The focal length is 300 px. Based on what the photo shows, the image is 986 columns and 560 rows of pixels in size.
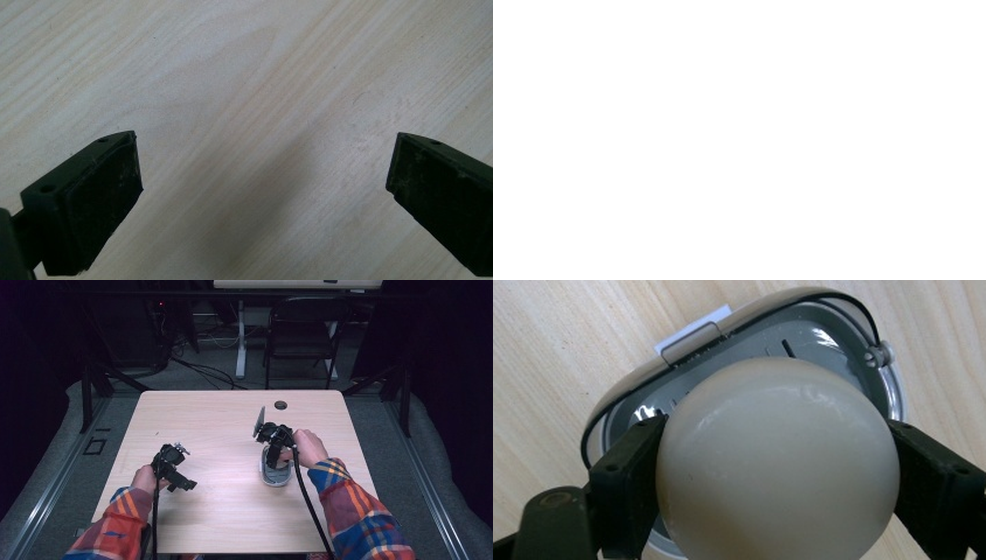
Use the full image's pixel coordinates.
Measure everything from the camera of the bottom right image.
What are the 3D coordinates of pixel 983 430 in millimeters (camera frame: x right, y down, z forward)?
(152, 7, 183)

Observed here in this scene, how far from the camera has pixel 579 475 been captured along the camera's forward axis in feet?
0.574

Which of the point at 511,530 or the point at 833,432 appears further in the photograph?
the point at 511,530

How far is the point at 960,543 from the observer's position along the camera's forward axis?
0.070 metres

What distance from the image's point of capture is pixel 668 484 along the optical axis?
0.077 meters

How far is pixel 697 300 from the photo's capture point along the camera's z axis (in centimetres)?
15.2

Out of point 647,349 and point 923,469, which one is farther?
point 647,349

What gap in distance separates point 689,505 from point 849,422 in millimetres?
45

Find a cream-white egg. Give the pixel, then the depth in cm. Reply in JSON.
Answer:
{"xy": [775, 479], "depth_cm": 7.4}

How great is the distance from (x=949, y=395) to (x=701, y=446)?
6.71 inches

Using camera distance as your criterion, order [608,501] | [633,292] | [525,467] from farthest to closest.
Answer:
[525,467], [633,292], [608,501]

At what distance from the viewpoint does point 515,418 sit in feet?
0.537

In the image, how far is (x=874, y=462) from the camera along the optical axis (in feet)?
0.245

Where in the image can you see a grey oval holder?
[762,309]

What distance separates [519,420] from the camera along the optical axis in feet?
0.538

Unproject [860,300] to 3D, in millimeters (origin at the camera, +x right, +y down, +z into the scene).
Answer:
(64, -64, 157)

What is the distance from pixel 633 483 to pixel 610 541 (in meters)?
0.015

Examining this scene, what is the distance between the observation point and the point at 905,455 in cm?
8.1

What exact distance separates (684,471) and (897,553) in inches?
7.72
